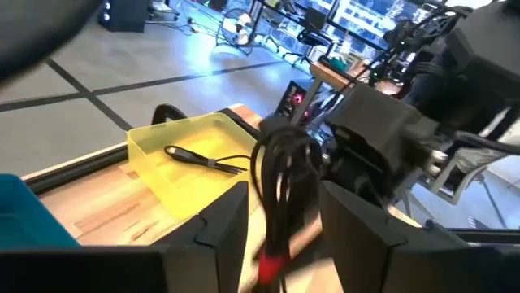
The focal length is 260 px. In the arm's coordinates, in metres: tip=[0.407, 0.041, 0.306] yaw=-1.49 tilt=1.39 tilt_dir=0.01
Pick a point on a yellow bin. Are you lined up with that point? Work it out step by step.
Yellow bin: pixel (187, 185)
Where the gripper would land if lowered straight down: below the image
Error right in the image: about -0.057 m
Error up in the image: about 0.324 m
Image right, in the arm's axes = (cos(yaw), sin(yaw)) = (cos(-1.49), sin(-1.49)) = (0.081, -0.997)
Image up, in the arm's axes = (-sin(yaw), cos(yaw)) = (0.997, 0.081)
Move = error right * image right + error up * image up = -0.057 * (0.081, -0.997) + 0.324 * (0.997, 0.081) = (0.318, 0.083) m
New position = tip + move = (0.407, 0.041) + (0.318, 0.083) = (0.725, 0.124) m
Length of the move = sqrt(0.318^2 + 0.083^2) = 0.329 m
Lined up (within 0.02 m)? 0.329 >= 0.02, so no
